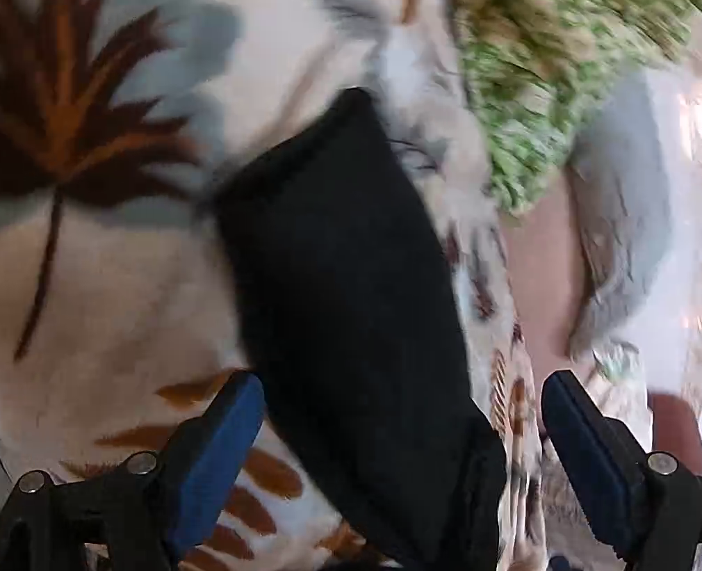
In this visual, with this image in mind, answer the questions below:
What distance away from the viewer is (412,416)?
0.20 m

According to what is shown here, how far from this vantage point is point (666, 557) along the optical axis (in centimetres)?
4.4

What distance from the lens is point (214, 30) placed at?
0.12 m

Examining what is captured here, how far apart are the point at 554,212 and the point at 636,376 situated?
596 millimetres

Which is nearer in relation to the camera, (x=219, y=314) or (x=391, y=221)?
(x=219, y=314)

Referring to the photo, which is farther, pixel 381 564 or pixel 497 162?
pixel 497 162

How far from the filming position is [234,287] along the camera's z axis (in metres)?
0.13

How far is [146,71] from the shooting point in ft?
0.33

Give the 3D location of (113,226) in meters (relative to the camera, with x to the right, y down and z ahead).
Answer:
(-0.064, -0.015, 0.101)

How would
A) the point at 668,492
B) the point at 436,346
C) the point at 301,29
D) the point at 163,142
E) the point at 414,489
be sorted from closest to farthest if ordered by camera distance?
the point at 668,492
the point at 163,142
the point at 301,29
the point at 414,489
the point at 436,346

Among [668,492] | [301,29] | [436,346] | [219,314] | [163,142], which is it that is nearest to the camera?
[668,492]

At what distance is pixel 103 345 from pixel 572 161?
76.1 centimetres

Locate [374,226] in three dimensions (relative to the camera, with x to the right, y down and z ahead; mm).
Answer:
(9, -24, 173)

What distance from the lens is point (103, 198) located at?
97 millimetres

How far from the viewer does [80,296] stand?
9.6 cm

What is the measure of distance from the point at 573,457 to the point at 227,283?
109 millimetres

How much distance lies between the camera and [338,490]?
6.82 inches

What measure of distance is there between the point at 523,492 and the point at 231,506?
0.69m

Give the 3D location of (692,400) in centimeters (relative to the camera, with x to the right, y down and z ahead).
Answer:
(116.3, 42.9, 109.8)

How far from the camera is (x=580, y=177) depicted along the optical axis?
66.8 cm

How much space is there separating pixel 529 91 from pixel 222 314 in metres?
0.54

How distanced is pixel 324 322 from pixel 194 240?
0.05 m

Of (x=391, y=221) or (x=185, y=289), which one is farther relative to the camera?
(x=391, y=221)
